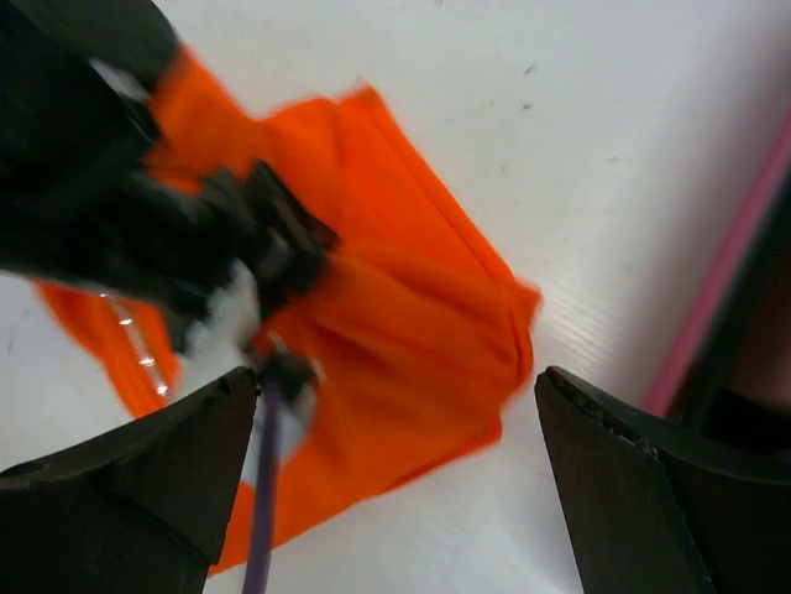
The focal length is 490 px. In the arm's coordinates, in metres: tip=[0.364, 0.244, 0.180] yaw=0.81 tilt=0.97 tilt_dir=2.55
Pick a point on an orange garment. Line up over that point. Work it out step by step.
Orange garment: at (415, 318)
Where the gripper would land: (461, 363)
Error right in the picture ~ -0.028 m
Error up in the picture ~ 0.029 m
Picture right, in the arm's axes = (cos(yaw), sin(yaw)) = (cos(0.81), sin(0.81)) = (0.689, 0.724)
Picture up, in the arm's axes = (-sin(yaw), cos(yaw)) = (-0.724, 0.689)
Move = error right * picture right + error up * picture up = -0.028 * (0.689, 0.724) + 0.029 * (-0.724, 0.689) = (-0.040, 0.000) m
New position = tip + move = (0.364, 0.244) + (-0.040, 0.000) = (0.324, 0.244) m
Length of the move = sqrt((-0.040)**2 + 0.000**2) = 0.040 m
Lined up before moving (within 0.02 m)? 0.040 >= 0.02, so no
